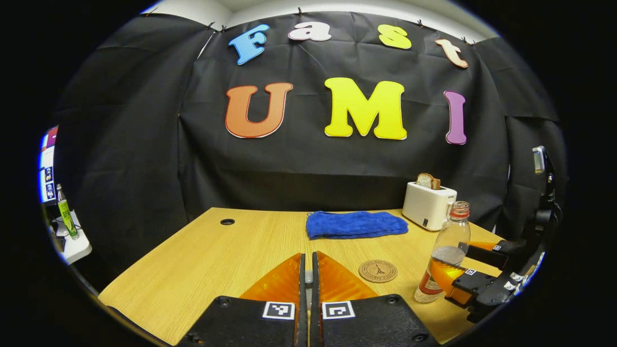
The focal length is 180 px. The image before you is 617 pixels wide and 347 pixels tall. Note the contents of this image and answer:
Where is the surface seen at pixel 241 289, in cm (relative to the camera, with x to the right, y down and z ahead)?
(-12.7, 24.3, 24.6)

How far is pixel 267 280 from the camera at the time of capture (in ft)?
0.303

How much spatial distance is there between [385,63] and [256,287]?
0.925 m

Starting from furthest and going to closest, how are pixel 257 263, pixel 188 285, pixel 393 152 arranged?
pixel 393 152, pixel 257 263, pixel 188 285

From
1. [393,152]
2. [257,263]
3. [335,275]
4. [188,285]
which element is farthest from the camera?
[393,152]

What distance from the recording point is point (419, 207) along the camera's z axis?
0.542 meters

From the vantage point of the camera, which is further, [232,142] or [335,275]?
[232,142]

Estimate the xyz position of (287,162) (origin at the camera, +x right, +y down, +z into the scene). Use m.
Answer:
(-0.079, -0.048, 0.670)

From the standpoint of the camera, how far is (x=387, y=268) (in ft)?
1.041

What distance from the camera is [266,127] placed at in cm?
67.5

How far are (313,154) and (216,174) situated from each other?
42.3cm

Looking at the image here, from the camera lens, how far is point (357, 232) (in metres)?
0.485

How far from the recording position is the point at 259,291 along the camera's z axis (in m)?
0.080

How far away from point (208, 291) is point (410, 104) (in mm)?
937

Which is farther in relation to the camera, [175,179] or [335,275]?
[175,179]

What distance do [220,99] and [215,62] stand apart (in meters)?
0.292

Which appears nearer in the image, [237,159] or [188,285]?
[188,285]

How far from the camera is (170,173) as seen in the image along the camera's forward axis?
0.625 m

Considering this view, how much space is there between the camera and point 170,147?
2.045ft

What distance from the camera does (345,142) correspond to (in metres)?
0.658

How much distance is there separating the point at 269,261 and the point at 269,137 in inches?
20.07

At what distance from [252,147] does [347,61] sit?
0.597 metres

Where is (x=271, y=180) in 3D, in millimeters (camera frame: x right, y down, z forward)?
(-146, 29, 681)
